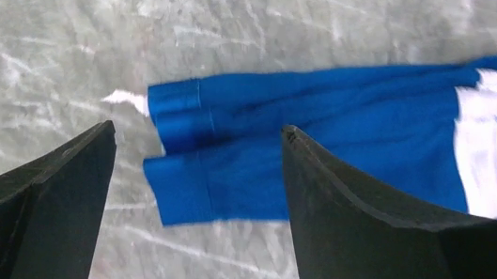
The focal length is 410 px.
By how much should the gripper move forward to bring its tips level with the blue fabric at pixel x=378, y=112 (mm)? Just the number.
43

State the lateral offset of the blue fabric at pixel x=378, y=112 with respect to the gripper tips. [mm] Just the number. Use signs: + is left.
-93

